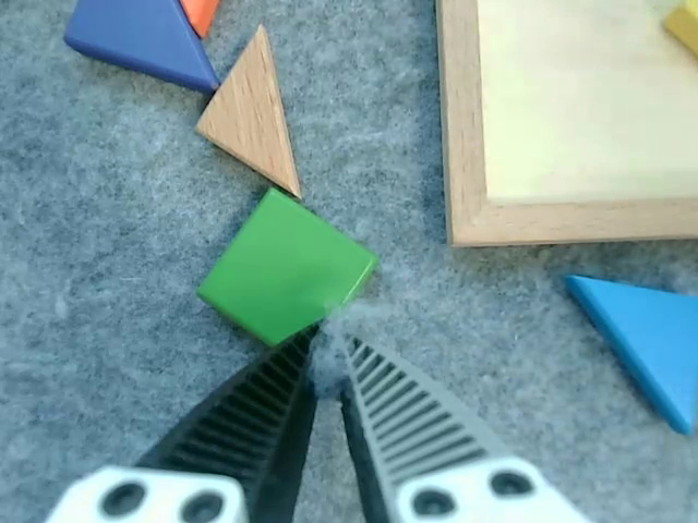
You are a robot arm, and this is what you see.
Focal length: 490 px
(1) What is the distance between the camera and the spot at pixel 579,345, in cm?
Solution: Approx. 13.2 cm
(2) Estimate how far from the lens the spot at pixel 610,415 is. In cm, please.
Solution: Approx. 13.0 cm
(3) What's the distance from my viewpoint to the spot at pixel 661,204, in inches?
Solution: Approx. 5.0 in
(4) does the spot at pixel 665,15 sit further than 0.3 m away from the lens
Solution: No
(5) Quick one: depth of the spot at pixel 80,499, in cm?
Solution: Approx. 7.0 cm
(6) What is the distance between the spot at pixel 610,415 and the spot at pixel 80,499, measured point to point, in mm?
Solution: Approx. 123 mm
